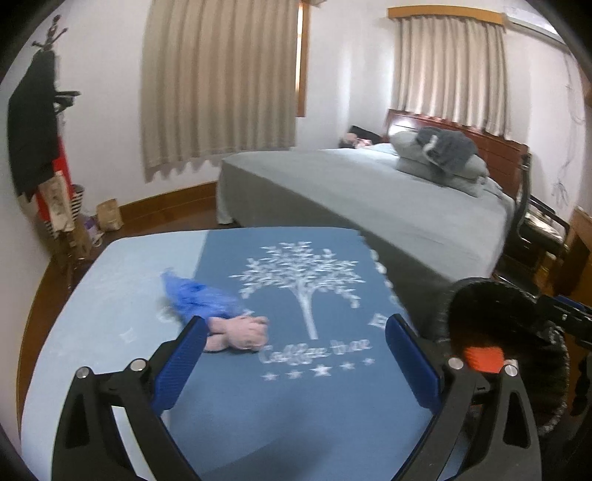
the spot at x=305, y=97 observed depth	2.14m
Euclidean distance the spot at x=400, y=128 to the spot at x=440, y=137	1.38m
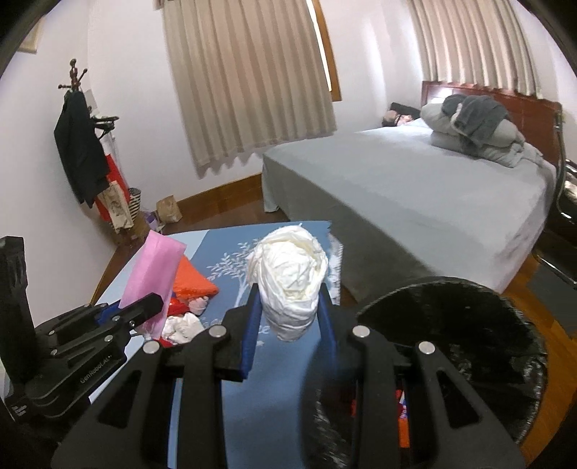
the spot at x=245, y=147 observed depth	2.01m
Euclidean distance the spot at x=288, y=72 to the spot at x=327, y=147	1.15m
